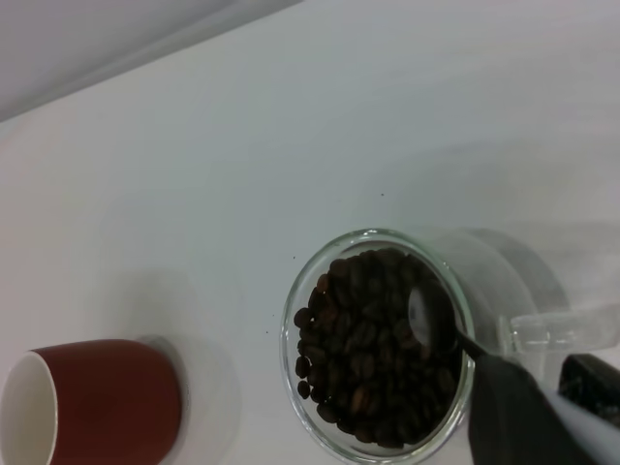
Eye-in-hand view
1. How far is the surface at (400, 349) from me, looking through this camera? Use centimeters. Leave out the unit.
22.2
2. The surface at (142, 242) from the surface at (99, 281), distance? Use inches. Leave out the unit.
2.4
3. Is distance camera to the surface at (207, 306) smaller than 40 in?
yep
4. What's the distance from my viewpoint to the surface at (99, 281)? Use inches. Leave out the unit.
18.9
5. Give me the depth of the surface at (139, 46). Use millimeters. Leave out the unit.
472
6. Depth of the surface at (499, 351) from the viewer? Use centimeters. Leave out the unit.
26.1
